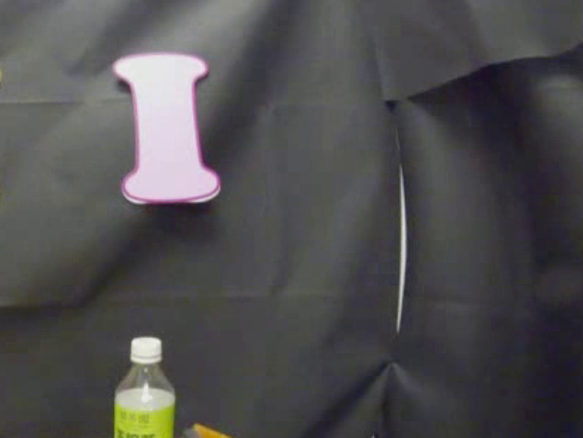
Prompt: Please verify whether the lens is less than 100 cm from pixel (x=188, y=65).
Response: yep

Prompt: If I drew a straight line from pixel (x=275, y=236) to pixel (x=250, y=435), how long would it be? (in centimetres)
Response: Somewhere around 40.8 cm.

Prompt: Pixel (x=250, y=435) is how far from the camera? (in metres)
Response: 0.744 m, roughly.

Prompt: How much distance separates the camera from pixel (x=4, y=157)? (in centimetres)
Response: About 61.7 cm from the camera.

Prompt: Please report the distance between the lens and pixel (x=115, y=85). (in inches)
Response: Approximately 28.2 in.

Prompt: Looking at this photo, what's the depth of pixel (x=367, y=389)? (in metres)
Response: Close to 0.859 m.

